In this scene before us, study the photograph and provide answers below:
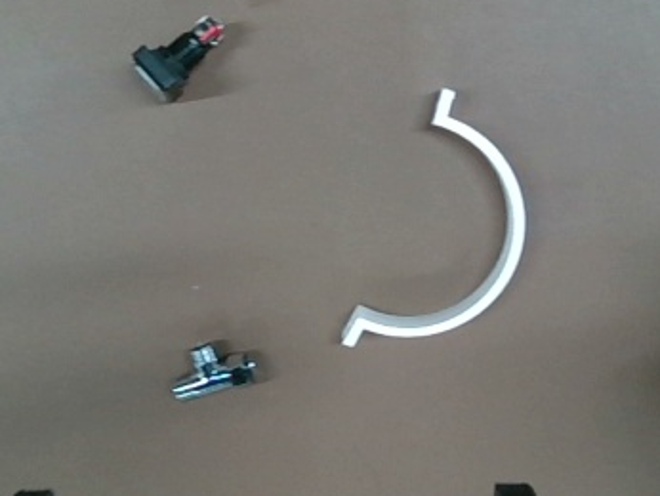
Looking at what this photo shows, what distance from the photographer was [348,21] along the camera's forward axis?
1.685 ft

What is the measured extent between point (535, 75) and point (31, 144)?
0.37 meters

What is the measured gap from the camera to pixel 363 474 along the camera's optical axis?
0.57m

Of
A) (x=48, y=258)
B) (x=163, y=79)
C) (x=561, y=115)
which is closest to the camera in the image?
(x=163, y=79)

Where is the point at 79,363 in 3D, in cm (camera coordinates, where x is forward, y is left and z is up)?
(56.6, 19.2, -8.8)

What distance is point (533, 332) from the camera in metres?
0.55

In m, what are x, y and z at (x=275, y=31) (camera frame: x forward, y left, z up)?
(0.517, 0.038, 0.153)

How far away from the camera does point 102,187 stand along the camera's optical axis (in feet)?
1.78

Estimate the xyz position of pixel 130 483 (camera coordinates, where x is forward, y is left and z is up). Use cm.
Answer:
(58.2, 15.6, -18.4)

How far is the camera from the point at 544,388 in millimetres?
555

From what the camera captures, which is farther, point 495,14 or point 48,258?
point 48,258

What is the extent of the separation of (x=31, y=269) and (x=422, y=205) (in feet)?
0.97

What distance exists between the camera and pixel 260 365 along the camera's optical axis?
56.1cm

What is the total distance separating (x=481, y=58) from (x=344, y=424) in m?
0.29

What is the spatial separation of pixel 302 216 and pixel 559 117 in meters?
0.20

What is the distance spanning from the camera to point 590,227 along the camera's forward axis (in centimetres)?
53.3

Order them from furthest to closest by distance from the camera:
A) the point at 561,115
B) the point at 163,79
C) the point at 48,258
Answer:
the point at 48,258 > the point at 561,115 > the point at 163,79

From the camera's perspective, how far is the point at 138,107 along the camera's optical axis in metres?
0.53

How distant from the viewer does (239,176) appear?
536 mm

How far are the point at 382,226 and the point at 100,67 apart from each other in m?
0.23

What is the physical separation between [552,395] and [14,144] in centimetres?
44.0

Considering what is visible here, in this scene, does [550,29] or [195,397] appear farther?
[195,397]

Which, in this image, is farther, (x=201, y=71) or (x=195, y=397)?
(x=195, y=397)
